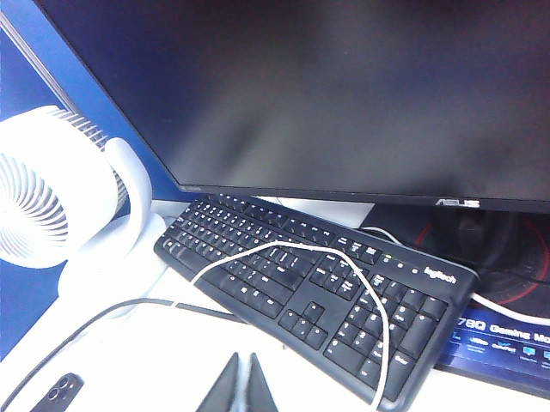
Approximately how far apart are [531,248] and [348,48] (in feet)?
0.935

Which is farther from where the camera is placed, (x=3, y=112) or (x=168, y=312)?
(x=3, y=112)

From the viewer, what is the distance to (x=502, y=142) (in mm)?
244

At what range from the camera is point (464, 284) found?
356mm

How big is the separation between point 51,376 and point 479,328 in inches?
23.32

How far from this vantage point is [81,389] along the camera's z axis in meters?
0.545

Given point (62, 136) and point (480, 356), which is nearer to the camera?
point (480, 356)

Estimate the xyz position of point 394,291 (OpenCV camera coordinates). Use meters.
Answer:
(0.110, 0.083, 0.376)

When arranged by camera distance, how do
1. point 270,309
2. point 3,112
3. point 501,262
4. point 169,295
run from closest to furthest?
1. point 501,262
2. point 270,309
3. point 169,295
4. point 3,112

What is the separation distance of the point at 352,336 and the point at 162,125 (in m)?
0.273

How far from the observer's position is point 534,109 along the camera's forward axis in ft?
0.719

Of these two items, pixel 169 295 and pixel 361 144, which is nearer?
pixel 361 144

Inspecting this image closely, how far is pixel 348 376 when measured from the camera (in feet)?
1.122

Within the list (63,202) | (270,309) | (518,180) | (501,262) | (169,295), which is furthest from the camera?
(169,295)

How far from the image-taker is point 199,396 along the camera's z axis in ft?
1.380

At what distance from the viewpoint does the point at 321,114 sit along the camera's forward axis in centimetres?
28.8

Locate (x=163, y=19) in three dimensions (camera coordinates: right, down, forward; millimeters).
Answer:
(-84, -134, 284)

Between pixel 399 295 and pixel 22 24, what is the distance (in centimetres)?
68.7

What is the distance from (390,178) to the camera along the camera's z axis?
0.311 metres

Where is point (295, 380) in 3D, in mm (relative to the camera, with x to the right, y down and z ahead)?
(15, 176, 392)

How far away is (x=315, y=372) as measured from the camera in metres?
0.392

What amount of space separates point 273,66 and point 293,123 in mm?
49

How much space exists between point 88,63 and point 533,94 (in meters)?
0.356
